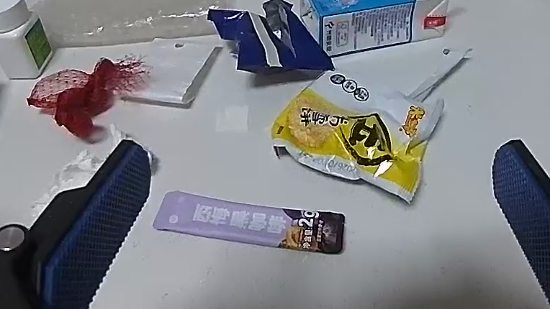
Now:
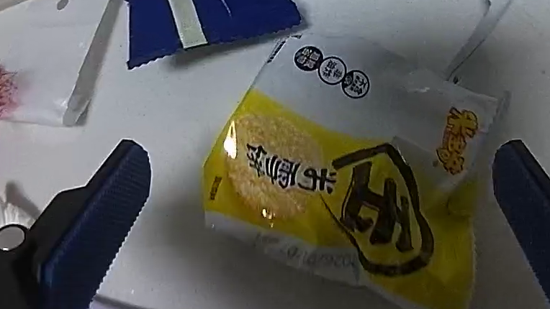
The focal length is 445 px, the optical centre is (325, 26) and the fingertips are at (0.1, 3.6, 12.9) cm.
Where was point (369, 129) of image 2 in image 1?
[367, 110]
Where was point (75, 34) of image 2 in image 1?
[190, 61]
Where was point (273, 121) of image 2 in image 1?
[317, 101]
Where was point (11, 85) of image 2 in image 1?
[144, 75]
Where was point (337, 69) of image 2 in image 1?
[352, 85]
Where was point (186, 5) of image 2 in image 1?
[271, 49]
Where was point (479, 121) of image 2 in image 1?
[424, 112]
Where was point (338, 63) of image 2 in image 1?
[353, 83]
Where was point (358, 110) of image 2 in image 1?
[362, 104]
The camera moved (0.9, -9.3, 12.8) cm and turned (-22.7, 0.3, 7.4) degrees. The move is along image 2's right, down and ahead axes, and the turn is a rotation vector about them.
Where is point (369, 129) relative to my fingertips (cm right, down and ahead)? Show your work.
In image 1: (367, 110)
Lens distortion: small
With the camera's turn undone = (367, 110) rotated by (22.7, -0.3, -7.4) degrees = (364, -74)
Parallax in y = -74 - 129 = -203 px
Pixels from centre = -74 - 26 = -100 px
Depth = (focal length * move down - pixels from centre * move ahead) / parallax = (445 * (-9.3) - (-100) * 12.8) / (-203) = (-4138.5 - (-1280)) / (-203) = -2858.5 / (-203) = 14.1 cm
Right of the camera = (x - centre x) * depth / focal length = (369 - 325) * 14.1 / 445 = 1.4 cm
Down from the camera = (y - centre y) * depth / focal length = (129 - 26) * 14.1 / 445 = 3.3 cm
From the fingertips = (right, down, depth) - fingertips = (1.4, 3.3, 14.1) - (0.1, 3.6, 12.9) = (1.3, -0.3, 1.2) cm
Would closing now pinch that exact spot? maybe
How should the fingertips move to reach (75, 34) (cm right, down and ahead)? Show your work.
In image 1: (190, 61)
Lens distortion: large, but it has little effect on this depth
With the camera's turn undone = (190, 61) rotated by (22.7, -0.3, -7.4) degrees = (176, -101)
Parallax in y = -101 - 34 = -135 px
Pixels from centre = -101 - 26 = -127 px
Depth = (focal length * move down - pixels from centre * move ahead) / parallax = (445 * (-9.3) - (-127) * 12.8) / (-135) = (-4138.5 - (-1625.6)) / (-135) = -2512.9 / (-135) = 18.6 cm
Right of the camera ≈ -11.8 cm
Down from the camera ≈ 0.4 cm
From the fingertips = (right, down, depth) - fingertips = (-11.8, 0.4, 18.6) - (0.1, 3.6, 12.9) = (-11.9, -3.2, 5.7) cm
Would closing now pinch that exact spot? no
